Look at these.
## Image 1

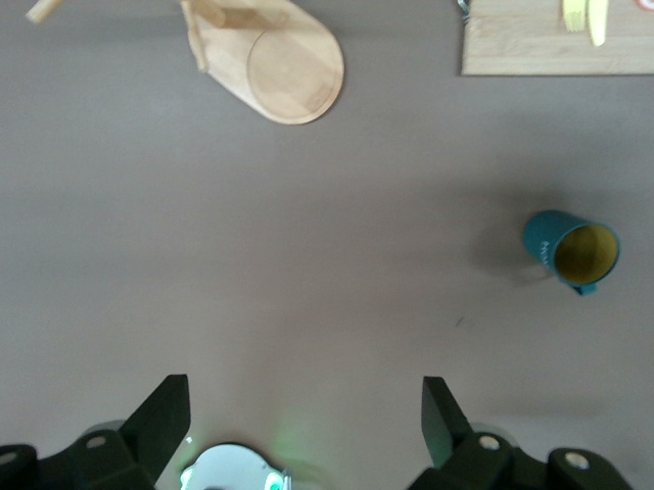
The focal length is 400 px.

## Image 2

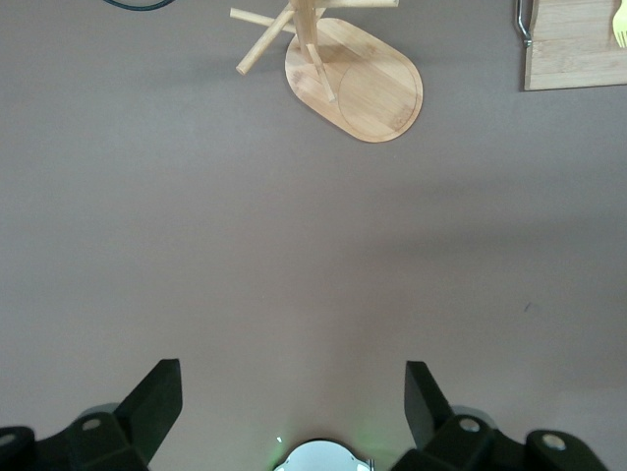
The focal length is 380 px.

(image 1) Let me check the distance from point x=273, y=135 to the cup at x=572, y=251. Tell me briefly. The distance is about 45.6cm.
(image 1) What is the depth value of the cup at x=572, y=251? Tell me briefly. Close to 56.0cm.
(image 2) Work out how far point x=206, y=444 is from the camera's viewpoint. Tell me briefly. It's 73.4cm away.
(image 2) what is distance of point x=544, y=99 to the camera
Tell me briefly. Around 58.1cm.
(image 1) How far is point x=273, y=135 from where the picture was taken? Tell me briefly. Somewhere near 55.8cm.
